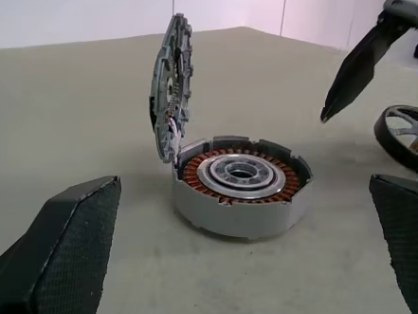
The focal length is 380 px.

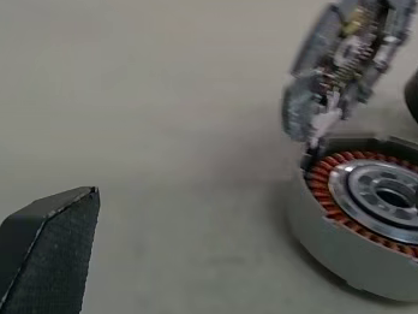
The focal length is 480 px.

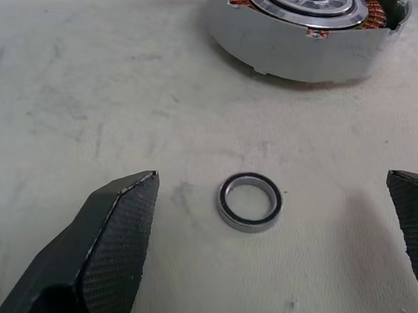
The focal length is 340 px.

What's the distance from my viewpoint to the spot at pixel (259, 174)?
0.111 m.
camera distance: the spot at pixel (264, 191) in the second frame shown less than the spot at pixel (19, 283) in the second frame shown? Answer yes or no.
No.
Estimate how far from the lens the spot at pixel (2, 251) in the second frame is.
I'd estimate 0.068 m.
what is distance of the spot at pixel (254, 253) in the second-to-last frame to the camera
Around 0.217 m.
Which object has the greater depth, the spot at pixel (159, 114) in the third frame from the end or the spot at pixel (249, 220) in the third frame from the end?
The spot at pixel (249, 220) in the third frame from the end is further.
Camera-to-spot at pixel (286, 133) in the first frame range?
The spot at pixel (286, 133) in the first frame sits about 0.352 m away.
